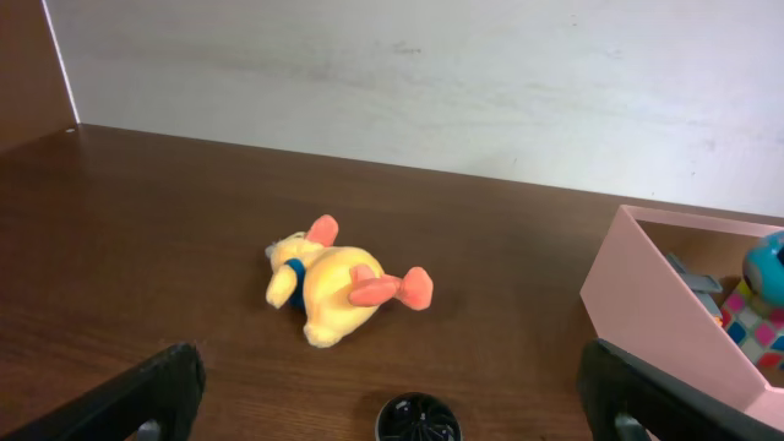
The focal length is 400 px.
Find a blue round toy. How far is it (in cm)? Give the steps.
Position in the image: (763, 262)
Edge pixels: (763, 238), (763, 299)
Apparent span = 299 - 238 = 61 px
Physical span ≈ 4.8 cm
Distance = focal length × physical span / apparent span = 400 × 4.8 / 61 = 31.5 cm
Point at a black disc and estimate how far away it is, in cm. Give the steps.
Position in the image: (418, 418)
Edge pixels: (379, 416), (455, 416)
Apparent span = 455 - 379 = 76 px
Physical span ≈ 4.7 cm
Distance = focal length × physical span / apparent span = 400 × 4.7 / 76 = 24.7 cm
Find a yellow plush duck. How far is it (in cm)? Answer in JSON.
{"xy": [331, 279], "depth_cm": 29.9}
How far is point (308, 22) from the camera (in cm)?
54.2
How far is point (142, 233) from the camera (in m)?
0.414
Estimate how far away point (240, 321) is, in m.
0.326
